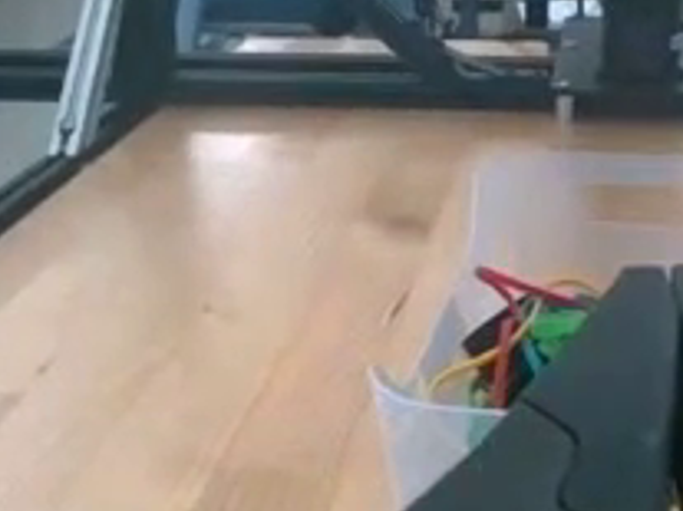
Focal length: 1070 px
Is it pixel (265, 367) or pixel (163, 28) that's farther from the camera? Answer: pixel (163, 28)
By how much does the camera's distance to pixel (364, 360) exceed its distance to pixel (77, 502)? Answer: roughly 7.0 cm
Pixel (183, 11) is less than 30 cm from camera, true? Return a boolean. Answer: false
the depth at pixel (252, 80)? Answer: roughly 80.5 cm
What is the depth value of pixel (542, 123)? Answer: roughly 73.7 cm
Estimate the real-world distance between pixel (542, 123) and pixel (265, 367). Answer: roughly 34.5 cm
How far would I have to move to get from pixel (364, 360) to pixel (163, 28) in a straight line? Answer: roughly 41.7 cm
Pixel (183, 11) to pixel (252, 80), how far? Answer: roughly 7.7 cm
